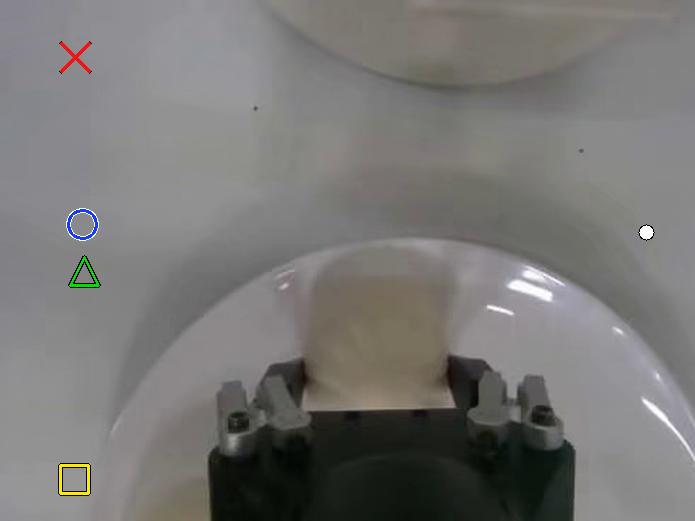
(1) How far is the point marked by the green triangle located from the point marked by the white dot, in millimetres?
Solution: 317
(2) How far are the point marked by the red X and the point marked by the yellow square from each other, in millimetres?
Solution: 233
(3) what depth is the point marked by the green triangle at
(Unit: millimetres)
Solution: 260
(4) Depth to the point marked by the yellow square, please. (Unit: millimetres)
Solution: 246
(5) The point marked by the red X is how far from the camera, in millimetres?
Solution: 274
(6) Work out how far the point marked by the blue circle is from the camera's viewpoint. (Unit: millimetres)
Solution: 263
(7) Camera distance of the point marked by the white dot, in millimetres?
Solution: 261
